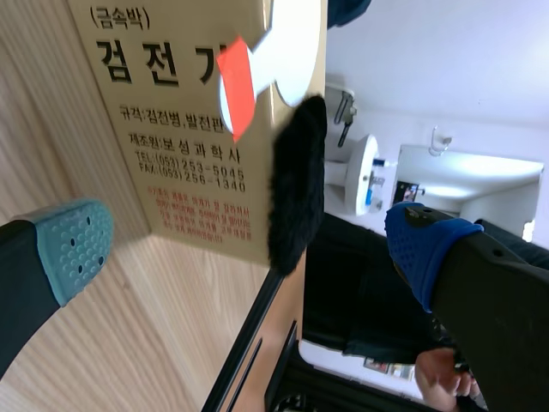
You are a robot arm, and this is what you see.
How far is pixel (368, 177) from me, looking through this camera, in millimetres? 2227 millimetres
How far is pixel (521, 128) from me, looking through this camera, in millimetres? 2022 millimetres
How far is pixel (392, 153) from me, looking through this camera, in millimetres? 2345 millimetres
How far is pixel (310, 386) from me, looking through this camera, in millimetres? 687 millimetres
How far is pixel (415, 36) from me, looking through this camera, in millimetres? 1424 millimetres
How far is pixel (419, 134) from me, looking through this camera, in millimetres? 2265 millimetres
